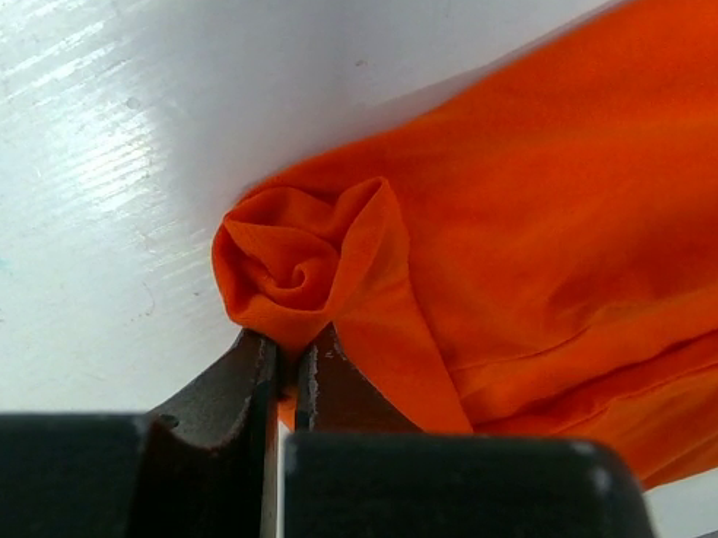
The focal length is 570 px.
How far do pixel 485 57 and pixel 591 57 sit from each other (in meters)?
0.026

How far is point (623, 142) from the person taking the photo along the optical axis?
0.152 meters

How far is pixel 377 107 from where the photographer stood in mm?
133

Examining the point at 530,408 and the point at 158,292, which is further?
the point at 530,408

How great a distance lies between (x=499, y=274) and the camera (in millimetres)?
170

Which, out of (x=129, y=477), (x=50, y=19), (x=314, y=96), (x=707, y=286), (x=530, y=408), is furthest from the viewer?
(x=530, y=408)

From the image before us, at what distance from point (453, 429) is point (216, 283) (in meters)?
0.100

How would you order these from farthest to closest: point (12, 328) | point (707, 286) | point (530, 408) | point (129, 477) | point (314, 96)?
point (530, 408) → point (707, 286) → point (12, 328) → point (314, 96) → point (129, 477)

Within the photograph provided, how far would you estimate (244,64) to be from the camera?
0.120 meters

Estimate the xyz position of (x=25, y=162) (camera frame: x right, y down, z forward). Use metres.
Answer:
(-0.076, -0.024, 0.124)

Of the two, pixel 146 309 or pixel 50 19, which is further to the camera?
pixel 146 309

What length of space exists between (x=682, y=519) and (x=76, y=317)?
33.8cm

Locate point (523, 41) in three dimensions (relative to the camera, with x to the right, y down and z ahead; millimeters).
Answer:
(37, -52, 129)

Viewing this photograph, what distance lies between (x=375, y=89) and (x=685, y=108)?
0.080 metres

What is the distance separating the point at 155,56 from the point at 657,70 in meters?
0.117

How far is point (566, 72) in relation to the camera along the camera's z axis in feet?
0.445

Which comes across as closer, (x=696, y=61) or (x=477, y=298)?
(x=696, y=61)

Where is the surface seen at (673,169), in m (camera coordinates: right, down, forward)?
(0.087, -0.028, 0.163)

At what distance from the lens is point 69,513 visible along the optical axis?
3.0cm

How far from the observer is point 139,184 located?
0.133 m

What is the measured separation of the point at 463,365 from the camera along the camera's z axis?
18.8 cm

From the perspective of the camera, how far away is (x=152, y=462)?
3.7 cm

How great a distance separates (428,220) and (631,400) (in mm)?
119
